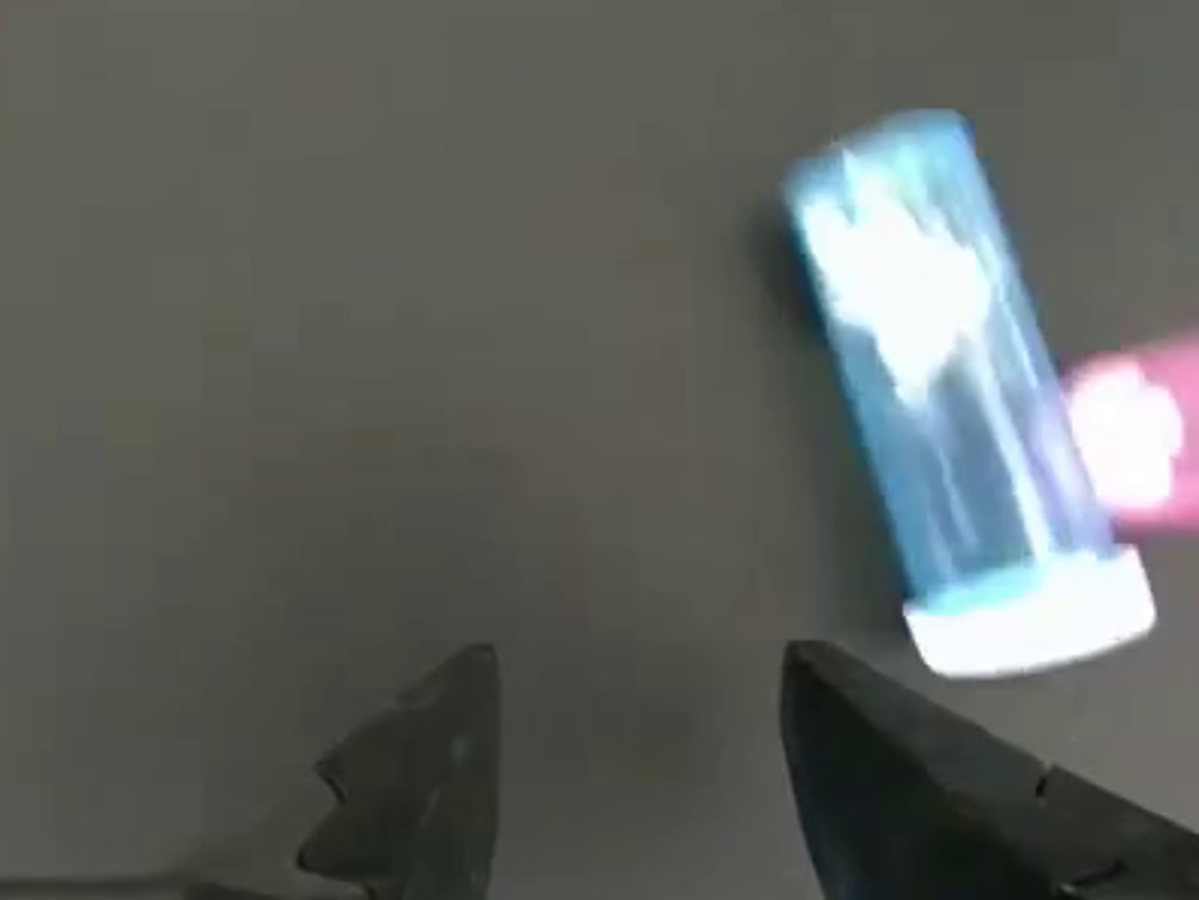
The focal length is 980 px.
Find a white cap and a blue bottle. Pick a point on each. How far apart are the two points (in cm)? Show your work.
White cap: at (1079, 614), depth ≈ 11.4 cm
Blue bottle: at (1028, 581), depth ≈ 11.4 cm
Gap across the image ≈ 0.7 cm
Depth gap = 11.4 − 11.4 = 0.0 cm
Distance = √(gap across the image² + depth gap²) = √(0.7² + 0.0²) = 0.7 cm
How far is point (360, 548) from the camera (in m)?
0.13
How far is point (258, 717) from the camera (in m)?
0.12
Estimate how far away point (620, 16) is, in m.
0.13
